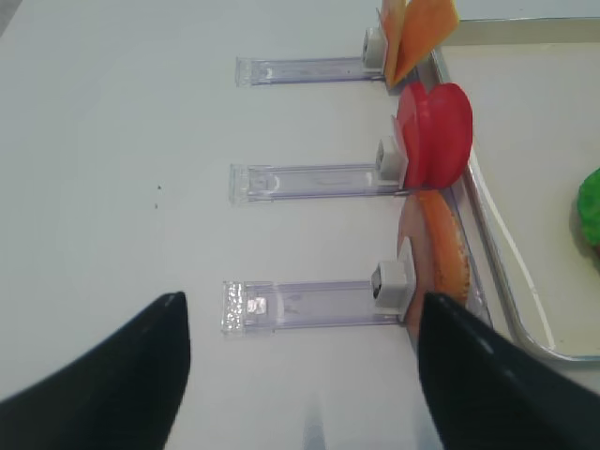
Q: Gripper shoves the tomato slice at (451, 112) sideways, camera view: which way does it go, right or left?
A: right
Q: Suppose a robot must pull the tomato slice at (451, 112), not push it, so it lines up with the image centre. Which side of the tomato slice at (451, 112) should the gripper hold, left or right?
A: left
